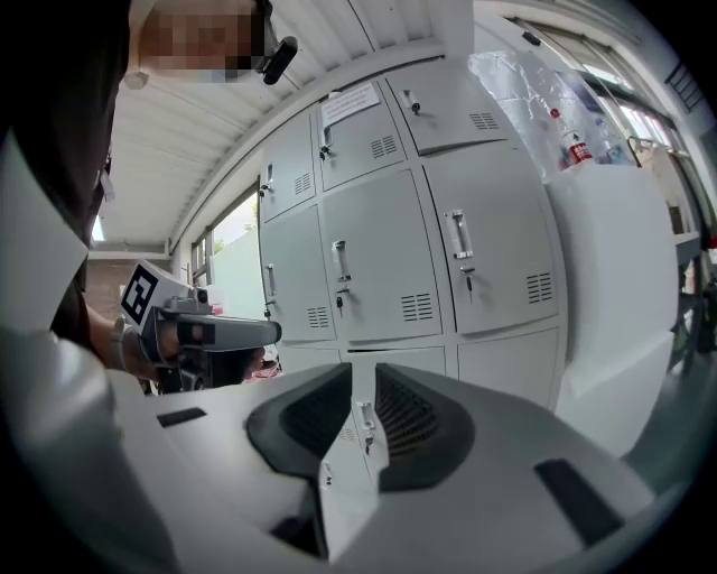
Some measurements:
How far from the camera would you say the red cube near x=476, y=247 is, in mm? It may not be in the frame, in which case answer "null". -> null
Does this frame include the lockers? -> Yes.
